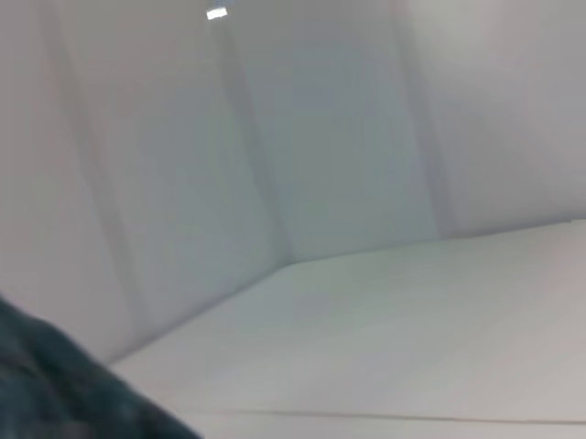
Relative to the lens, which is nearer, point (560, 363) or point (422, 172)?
point (560, 363)

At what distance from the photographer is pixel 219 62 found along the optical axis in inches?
40.37

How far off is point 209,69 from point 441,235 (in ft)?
1.657

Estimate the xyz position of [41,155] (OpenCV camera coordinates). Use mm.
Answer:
(-361, -92, 786)

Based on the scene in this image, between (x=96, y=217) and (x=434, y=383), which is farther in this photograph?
(x=96, y=217)

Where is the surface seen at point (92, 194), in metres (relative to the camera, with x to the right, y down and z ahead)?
(-0.308, -0.040, 0.835)

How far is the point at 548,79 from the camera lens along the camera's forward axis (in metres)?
0.768

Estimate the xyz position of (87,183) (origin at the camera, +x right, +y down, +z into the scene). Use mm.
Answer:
(-315, -56, 830)

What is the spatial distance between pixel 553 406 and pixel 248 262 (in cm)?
71.2

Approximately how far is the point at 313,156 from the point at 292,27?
22.0 cm

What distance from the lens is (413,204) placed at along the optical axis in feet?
3.054

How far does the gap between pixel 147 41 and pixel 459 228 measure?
0.595 m

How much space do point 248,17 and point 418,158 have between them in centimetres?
38.5

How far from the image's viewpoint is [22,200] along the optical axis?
30.07 inches

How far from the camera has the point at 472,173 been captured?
0.868 metres

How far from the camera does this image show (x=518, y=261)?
0.728m

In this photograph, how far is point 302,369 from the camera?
595 millimetres

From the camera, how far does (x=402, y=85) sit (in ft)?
2.867

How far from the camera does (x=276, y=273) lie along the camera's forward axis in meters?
1.091

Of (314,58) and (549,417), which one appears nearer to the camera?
(549,417)

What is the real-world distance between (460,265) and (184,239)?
0.453 meters
